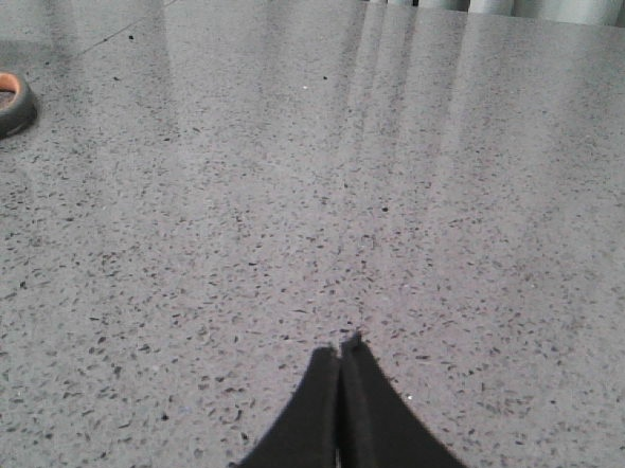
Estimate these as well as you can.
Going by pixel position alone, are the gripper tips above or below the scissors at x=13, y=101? below
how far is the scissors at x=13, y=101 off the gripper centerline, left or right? 18.0 centimetres to the left
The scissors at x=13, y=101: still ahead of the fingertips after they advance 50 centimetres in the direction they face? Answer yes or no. no
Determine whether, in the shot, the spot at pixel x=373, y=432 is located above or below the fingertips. below
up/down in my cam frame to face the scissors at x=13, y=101 up
